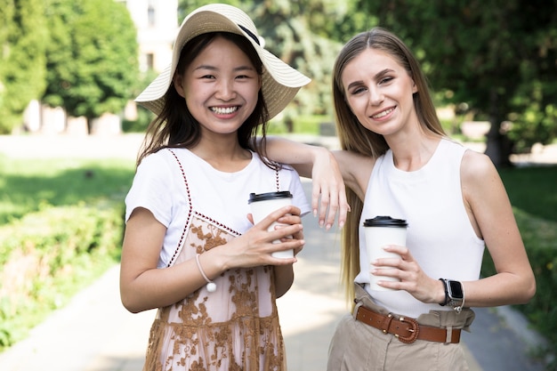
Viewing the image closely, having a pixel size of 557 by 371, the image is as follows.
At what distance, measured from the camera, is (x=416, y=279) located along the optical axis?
201 cm

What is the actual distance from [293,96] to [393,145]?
0.40 m

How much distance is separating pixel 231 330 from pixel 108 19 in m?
40.1

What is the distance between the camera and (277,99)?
2500mm

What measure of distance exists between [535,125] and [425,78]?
1968 centimetres

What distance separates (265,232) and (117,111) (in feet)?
134

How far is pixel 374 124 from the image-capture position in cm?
236

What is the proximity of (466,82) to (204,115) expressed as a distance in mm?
13918

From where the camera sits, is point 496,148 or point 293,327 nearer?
point 293,327

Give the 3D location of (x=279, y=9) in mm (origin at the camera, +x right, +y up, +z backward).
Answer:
(67, 8910, -36281)

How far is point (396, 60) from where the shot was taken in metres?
2.37

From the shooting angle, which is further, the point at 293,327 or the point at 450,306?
the point at 293,327

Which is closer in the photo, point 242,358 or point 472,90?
point 242,358

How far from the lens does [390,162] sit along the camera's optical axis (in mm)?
2490

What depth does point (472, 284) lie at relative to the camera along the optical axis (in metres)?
2.17

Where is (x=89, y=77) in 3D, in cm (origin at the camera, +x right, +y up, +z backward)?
(-1041, 593, -3950)

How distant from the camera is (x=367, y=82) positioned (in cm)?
233

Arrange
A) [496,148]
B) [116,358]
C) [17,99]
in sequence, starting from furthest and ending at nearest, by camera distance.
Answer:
[17,99] > [496,148] > [116,358]

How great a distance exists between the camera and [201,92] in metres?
2.19

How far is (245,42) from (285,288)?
0.83 meters

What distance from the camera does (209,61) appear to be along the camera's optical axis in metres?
2.18

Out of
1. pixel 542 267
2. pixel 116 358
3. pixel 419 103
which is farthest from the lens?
pixel 542 267

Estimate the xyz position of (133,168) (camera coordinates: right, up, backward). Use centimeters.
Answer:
(-347, 40, -1709)
